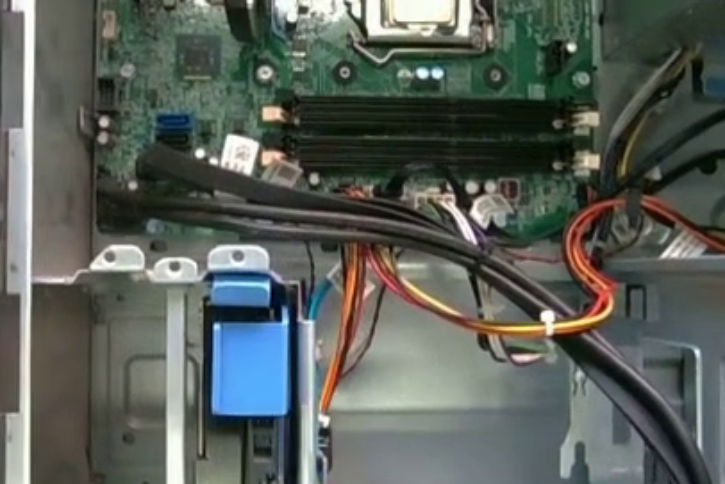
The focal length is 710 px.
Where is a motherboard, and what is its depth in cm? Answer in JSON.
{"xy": [349, 4], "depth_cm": 34.8}
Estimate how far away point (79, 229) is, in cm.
31.9
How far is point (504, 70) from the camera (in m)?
0.35
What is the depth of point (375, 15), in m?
0.34
